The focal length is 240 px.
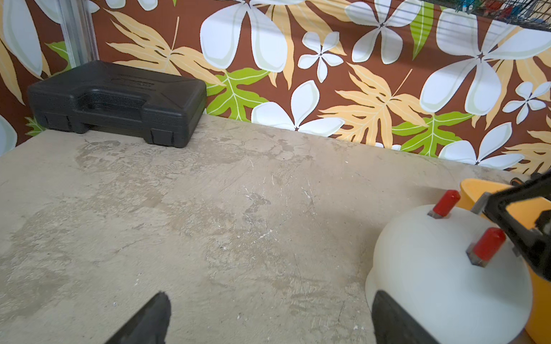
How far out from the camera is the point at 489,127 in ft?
1.991

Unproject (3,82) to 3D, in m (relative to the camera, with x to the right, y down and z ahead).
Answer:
(-0.414, -0.128, 0.361)

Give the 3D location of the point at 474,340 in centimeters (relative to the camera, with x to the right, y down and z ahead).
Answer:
(14.2, 11.3, 17.4)

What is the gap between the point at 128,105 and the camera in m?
0.384

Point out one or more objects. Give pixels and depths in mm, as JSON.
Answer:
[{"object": "black case", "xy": [118, 100], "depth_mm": 382}]

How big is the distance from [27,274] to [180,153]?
230mm

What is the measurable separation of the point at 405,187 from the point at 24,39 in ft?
2.274

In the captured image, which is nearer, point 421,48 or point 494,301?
point 494,301

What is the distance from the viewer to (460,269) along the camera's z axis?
6.95 inches

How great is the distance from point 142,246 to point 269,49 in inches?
16.81

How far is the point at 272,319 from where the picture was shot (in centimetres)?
22.6

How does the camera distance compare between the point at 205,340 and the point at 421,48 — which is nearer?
the point at 205,340

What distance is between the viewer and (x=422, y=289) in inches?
7.19

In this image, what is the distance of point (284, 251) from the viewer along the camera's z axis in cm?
28.8

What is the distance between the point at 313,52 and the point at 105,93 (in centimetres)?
39.5

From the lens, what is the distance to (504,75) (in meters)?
0.542

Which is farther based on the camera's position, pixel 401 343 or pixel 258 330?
pixel 258 330

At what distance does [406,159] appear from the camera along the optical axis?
0.557m
